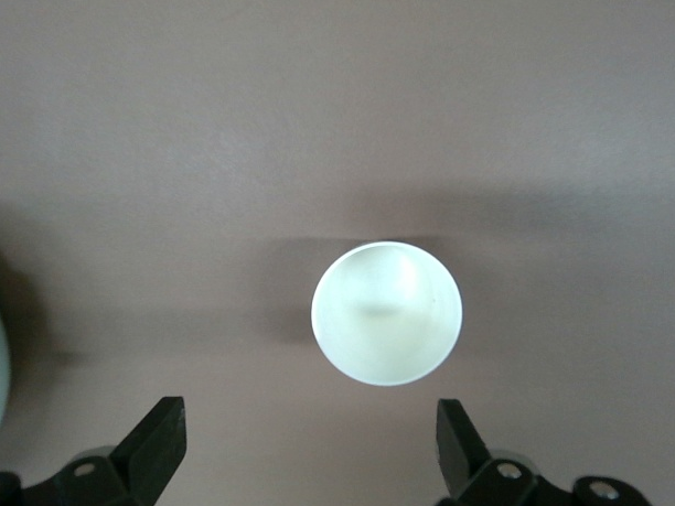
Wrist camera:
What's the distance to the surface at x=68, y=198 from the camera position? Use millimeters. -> Roughly 295 millimeters.
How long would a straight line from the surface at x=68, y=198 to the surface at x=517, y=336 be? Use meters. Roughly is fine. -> The distance is about 0.33 meters.
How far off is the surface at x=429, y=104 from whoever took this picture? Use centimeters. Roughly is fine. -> Around 28 centimeters.
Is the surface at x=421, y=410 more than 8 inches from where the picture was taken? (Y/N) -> Y.
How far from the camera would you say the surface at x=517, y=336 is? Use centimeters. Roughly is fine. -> The camera is 30 centimeters from the surface at x=517, y=336.
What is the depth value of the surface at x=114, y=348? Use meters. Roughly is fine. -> Maybe 0.31 meters.
